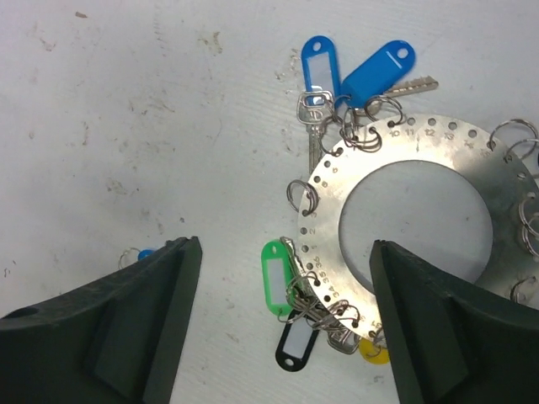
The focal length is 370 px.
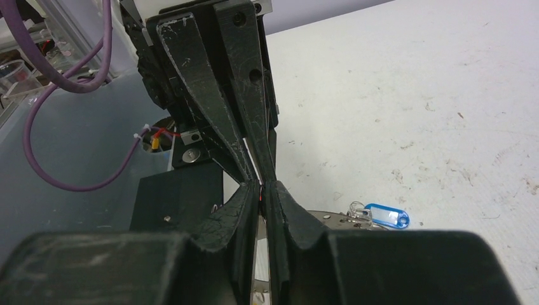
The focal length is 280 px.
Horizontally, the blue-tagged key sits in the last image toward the right.
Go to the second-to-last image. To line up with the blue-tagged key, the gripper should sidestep right.
